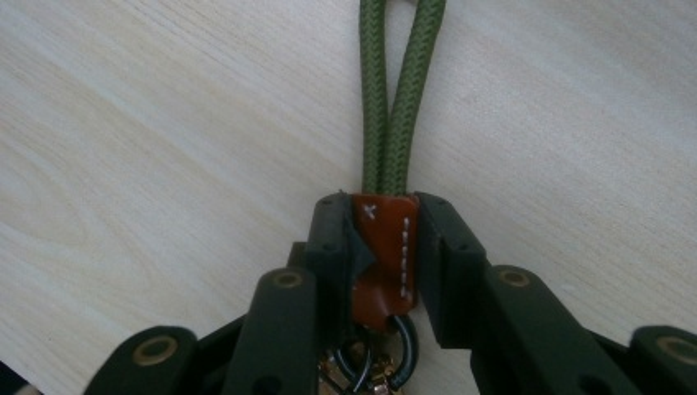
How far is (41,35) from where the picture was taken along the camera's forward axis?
0.394ft

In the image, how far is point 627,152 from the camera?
3.98 inches

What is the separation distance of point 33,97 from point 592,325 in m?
0.198

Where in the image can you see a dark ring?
(387,362)

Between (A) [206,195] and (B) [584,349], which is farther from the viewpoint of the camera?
(A) [206,195]

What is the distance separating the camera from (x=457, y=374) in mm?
115

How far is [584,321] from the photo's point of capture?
4.28 inches

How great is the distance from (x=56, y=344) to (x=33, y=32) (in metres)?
0.112

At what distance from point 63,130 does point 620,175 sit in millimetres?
179

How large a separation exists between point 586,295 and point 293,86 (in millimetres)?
110

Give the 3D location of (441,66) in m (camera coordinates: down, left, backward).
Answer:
(-0.039, -0.028, -0.105)

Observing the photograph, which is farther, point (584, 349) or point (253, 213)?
point (253, 213)

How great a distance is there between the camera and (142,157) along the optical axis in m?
0.121

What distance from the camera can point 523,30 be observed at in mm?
101

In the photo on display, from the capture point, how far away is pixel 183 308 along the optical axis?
0.412 ft

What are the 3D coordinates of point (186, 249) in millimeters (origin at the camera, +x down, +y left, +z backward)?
(18, 56, -123)

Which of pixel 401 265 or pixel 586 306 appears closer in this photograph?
pixel 401 265

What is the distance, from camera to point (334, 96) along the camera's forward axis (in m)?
0.110
